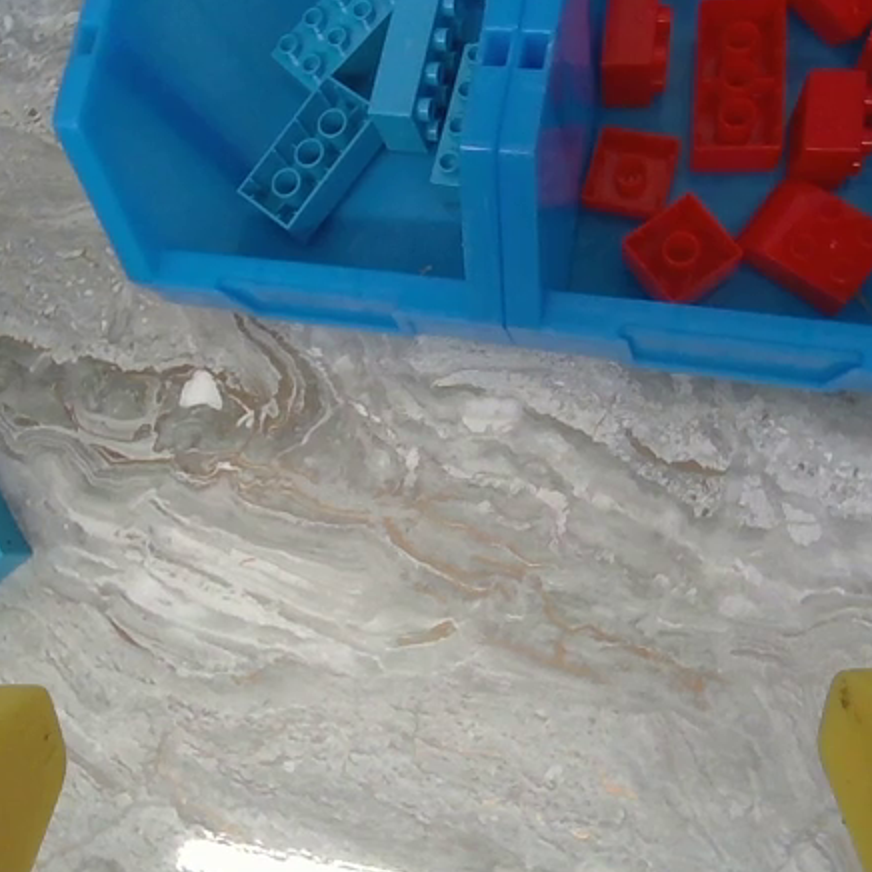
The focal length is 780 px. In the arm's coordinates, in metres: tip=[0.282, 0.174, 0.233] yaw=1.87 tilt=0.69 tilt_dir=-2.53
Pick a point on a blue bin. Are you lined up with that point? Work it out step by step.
Blue bin: pixel (491, 301)
Spot straight below the gripper: (579, 626)
Gap right in the image: about -0.018 m
Gap up in the image: about 0.108 m
Image right, in the arm's axes = (cos(yaw), sin(yaw)) = (cos(1.87), sin(1.87)) = (-0.295, 0.956)
Image up, in the arm's axes = (-sin(yaw), cos(yaw)) = (-0.956, -0.295)
Move = gap right * image right + gap up * image up = -0.018 * (-0.295, 0.956) + 0.108 * (-0.956, -0.295) = (-0.098, -0.049) m
Target = tip + move = (0.282, 0.174) + (-0.098, -0.049) = (0.184, 0.125) m
Distance to move = sqrt((-0.098)^2 + (-0.049)^2) = 0.110 m
Lined up (within 0.02 m)? 0.110 >= 0.02, so no
